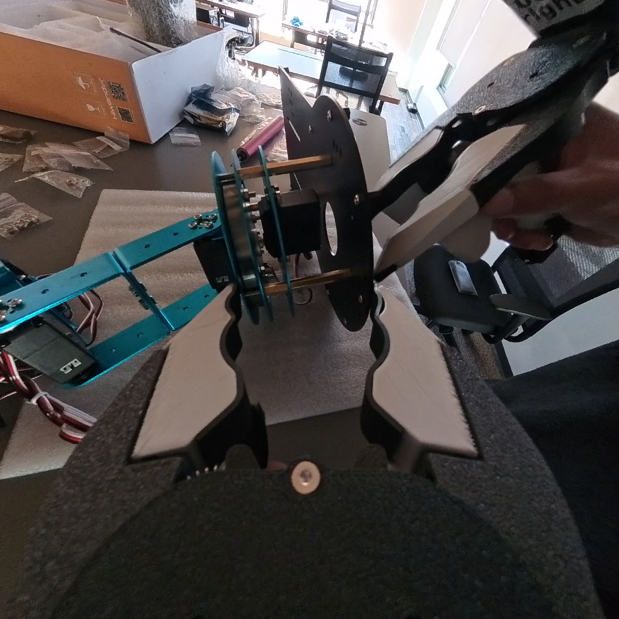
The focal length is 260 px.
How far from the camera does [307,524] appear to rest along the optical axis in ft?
0.15

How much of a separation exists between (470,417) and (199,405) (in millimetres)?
72

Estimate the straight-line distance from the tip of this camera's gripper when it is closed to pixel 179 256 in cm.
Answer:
16.8

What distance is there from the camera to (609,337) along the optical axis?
1.11 m

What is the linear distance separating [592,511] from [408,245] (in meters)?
0.21

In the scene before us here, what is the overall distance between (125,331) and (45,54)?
14.78 inches

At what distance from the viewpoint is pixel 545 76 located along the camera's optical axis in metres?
0.13

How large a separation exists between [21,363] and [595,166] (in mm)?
368

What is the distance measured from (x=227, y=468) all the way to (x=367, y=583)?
0.110ft

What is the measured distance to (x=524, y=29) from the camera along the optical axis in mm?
2227

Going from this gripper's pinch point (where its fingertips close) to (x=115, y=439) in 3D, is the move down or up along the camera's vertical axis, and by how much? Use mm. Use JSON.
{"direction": "down", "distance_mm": 45}

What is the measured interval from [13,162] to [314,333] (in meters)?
0.40

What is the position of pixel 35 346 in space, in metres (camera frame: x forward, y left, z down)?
(0.129, 0.136, 0.018)

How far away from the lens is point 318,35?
2.96 meters

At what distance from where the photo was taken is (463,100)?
176mm

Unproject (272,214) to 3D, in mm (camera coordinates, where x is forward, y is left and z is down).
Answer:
(144, 21, -53)

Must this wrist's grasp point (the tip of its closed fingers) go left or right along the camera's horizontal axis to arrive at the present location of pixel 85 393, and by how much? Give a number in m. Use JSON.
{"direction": "left", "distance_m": 0.149}

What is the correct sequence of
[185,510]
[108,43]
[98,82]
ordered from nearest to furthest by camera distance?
[185,510] < [98,82] < [108,43]

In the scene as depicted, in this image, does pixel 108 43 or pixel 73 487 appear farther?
pixel 108 43

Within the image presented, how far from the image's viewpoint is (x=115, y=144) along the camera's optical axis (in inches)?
13.85

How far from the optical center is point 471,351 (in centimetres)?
164.9

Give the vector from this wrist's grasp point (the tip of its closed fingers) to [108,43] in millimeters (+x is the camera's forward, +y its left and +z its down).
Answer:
(234, 299, -381)

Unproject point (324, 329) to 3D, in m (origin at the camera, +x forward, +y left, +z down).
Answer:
(0.239, -0.014, 0.018)

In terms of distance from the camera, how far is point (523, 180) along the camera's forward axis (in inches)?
5.85

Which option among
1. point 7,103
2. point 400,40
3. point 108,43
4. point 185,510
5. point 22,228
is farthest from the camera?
point 400,40

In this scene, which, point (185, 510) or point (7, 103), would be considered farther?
point (7, 103)
